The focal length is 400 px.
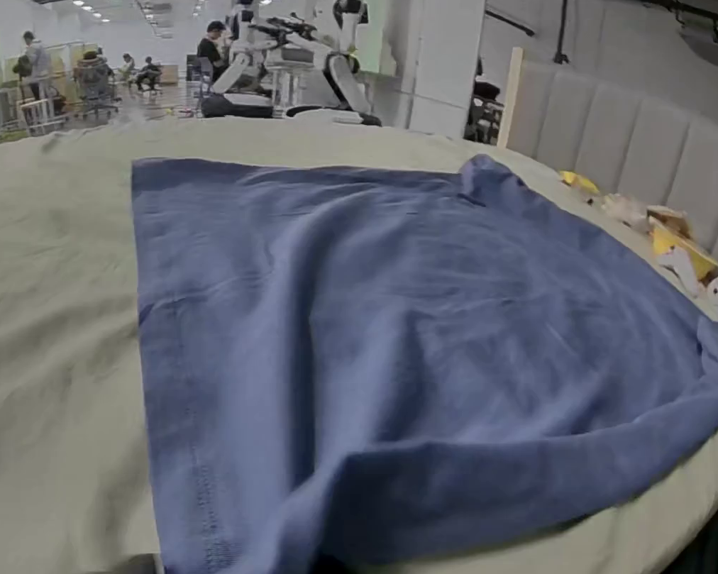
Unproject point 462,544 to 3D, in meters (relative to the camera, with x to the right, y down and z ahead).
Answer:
(0.041, 0.083, 0.119)

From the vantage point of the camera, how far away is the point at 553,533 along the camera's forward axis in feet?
0.439

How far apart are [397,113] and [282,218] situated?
12.995 ft

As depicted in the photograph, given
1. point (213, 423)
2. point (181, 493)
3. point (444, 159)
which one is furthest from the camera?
point (444, 159)

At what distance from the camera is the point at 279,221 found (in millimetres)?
323

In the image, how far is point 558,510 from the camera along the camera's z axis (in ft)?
0.452

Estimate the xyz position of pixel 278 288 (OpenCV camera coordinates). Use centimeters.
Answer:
(-4.4, 0.0, 22.0)

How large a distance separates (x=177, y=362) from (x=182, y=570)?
97 millimetres

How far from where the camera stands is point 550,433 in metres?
0.171

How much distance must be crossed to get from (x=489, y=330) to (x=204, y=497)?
0.194 m

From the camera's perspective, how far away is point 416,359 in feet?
0.648

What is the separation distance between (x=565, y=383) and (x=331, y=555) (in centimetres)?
17.5

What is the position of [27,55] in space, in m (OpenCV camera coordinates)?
(-4.074, -3.649, 3.812)

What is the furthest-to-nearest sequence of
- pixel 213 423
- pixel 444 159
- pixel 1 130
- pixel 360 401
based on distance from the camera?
pixel 1 130
pixel 444 159
pixel 360 401
pixel 213 423

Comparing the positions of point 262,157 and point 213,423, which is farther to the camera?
point 262,157

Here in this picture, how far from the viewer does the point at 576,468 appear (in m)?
0.147

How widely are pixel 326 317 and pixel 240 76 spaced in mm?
4277

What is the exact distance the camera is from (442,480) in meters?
0.123

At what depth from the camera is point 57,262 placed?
221 mm

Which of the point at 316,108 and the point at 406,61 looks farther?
the point at 406,61

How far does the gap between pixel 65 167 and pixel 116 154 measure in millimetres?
86

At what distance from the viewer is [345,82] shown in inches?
114.70

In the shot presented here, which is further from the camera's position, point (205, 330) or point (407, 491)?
point (205, 330)
